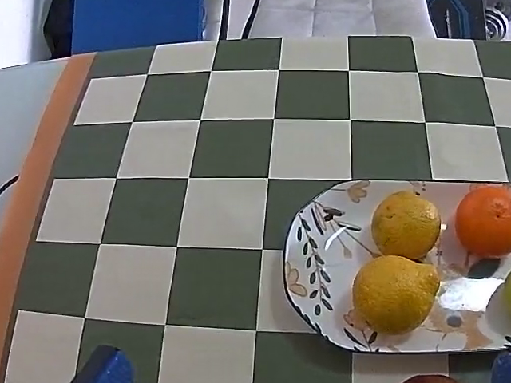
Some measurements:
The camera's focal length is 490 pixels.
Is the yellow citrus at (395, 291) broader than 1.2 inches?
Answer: Yes.
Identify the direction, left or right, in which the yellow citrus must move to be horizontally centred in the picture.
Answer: Left.
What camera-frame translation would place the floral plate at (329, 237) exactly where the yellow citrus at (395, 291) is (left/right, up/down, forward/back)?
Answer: Right 1.7 inches, then down 1.3 inches, then back 3.3 inches.
